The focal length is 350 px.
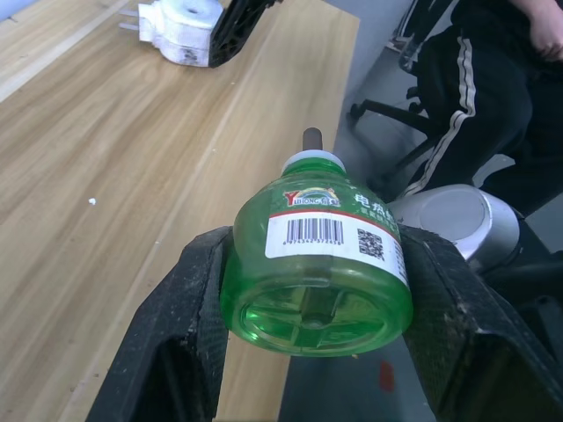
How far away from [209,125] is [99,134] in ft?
0.271

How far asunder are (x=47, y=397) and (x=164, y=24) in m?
0.271

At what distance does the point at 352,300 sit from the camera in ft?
0.230

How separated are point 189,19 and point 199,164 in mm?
122

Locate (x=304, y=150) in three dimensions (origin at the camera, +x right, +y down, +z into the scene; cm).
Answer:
(0.8, -1.8, 11.0)

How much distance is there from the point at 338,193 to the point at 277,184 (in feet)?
0.053

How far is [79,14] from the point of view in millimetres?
313

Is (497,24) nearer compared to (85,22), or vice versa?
(85,22)

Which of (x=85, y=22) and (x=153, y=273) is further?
(x=85, y=22)

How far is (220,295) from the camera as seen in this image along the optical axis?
0.077 meters

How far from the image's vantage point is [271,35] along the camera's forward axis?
391 millimetres

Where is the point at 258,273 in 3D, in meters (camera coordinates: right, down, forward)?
(-0.005, 0.013, 0.069)

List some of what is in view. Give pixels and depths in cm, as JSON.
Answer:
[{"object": "green liquid bottle", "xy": [320, 264], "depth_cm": 6.5}, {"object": "heater", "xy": [179, 32], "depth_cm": 28.6}, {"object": "seated person", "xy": [493, 79], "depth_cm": 85.0}]

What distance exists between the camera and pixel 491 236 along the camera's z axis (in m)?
0.287

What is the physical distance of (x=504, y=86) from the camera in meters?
0.840

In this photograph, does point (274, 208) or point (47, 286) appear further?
point (47, 286)

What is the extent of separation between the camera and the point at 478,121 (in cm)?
86.2

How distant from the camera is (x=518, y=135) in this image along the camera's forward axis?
869 millimetres
